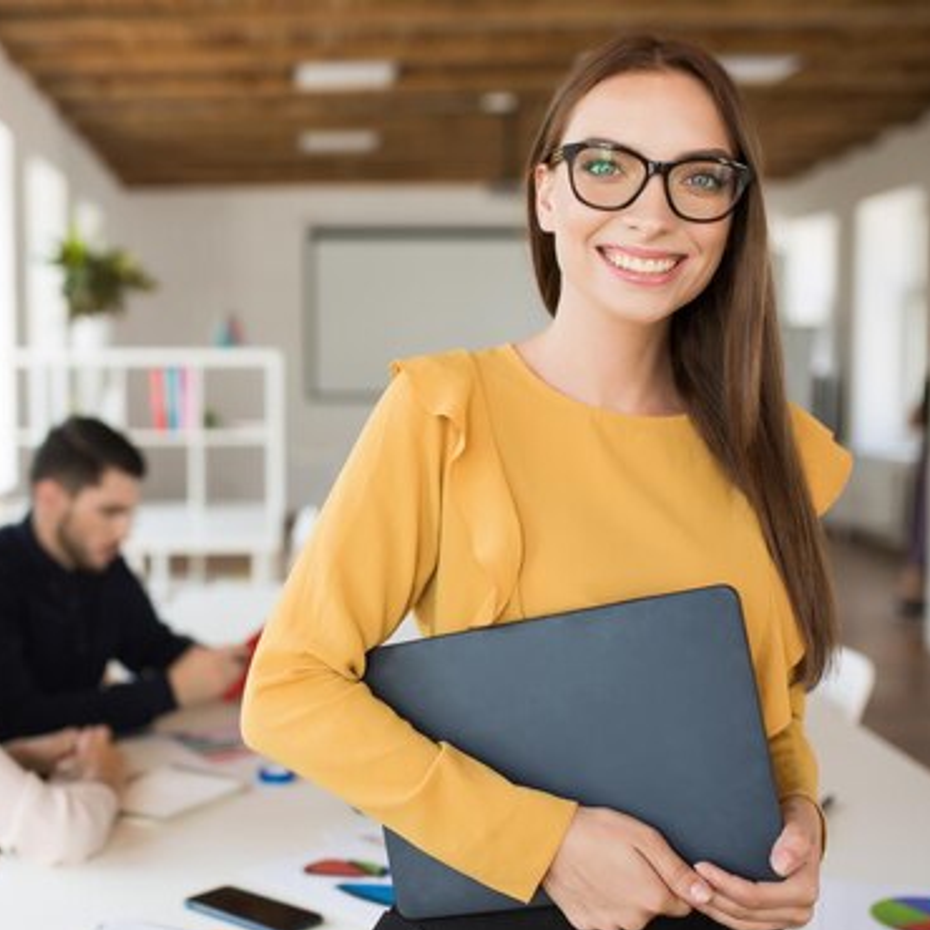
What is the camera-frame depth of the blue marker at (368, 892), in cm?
166.1
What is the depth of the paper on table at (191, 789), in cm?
206.6
